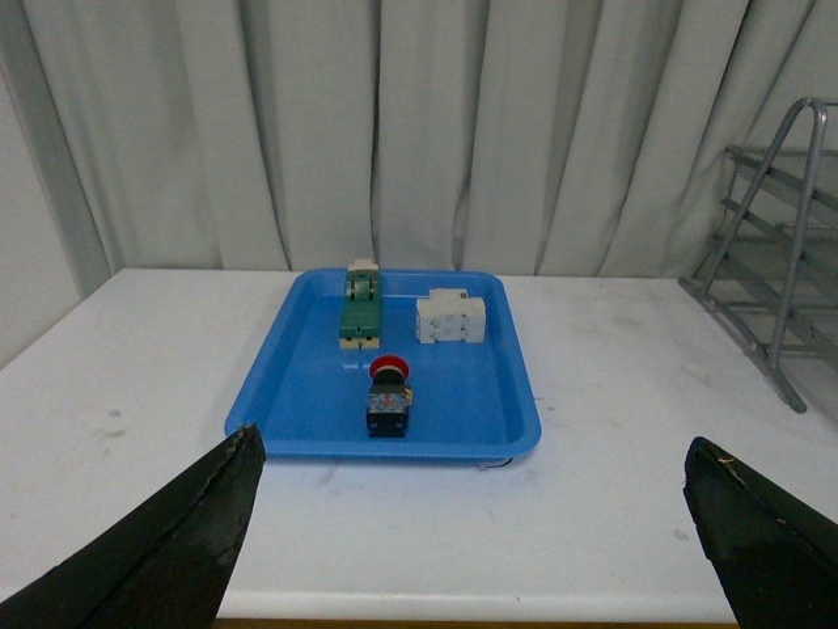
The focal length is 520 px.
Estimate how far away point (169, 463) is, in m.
0.434
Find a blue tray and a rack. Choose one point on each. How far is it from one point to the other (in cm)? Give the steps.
Blue tray: at (304, 392), depth ≈ 51.2 cm
Rack: at (781, 302), depth ≈ 52.1 cm
Difference across the image ≈ 48.5 cm
Depth difference = 52.1 − 51.2 = 0.9 cm
Straight-line distance = √(difference across the image² + depth difference²) = √(48.5² + 0.9²) = 48.5 cm
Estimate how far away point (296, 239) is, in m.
0.691
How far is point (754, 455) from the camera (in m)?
0.454
